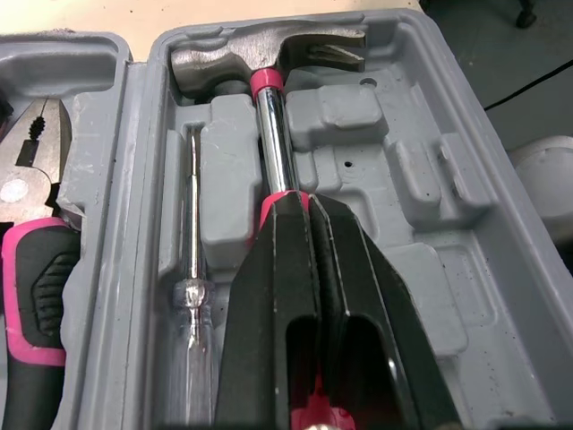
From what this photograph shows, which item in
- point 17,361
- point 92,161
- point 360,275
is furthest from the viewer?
point 92,161

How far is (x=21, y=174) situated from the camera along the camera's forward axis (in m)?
0.111

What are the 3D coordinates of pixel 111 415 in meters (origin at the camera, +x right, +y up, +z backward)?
(-0.039, -0.044, -0.076)

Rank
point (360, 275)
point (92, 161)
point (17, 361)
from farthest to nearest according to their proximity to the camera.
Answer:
point (92, 161)
point (17, 361)
point (360, 275)

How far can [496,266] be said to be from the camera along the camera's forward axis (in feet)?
0.352

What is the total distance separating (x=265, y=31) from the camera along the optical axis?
132mm

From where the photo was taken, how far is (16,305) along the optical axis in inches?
3.53

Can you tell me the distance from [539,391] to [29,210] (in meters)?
0.154

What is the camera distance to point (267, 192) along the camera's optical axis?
0.112 metres

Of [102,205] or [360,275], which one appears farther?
[102,205]

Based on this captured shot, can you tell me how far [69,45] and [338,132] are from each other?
0.111 meters

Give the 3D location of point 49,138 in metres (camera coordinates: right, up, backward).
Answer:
(-0.081, 0.026, -0.119)

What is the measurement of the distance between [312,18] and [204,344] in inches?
4.94

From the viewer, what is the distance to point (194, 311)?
0.098m

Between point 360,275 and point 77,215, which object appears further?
point 77,215

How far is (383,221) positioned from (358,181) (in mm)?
17

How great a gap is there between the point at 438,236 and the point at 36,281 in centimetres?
12.1

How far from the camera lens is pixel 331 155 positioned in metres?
0.128

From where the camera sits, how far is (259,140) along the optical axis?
120 millimetres

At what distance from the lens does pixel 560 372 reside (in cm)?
9.3

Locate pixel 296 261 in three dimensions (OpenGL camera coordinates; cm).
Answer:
(0.2, -0.9, -6.6)

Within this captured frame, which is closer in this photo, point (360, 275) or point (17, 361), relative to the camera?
point (360, 275)

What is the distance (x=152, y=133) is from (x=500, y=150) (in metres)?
0.116
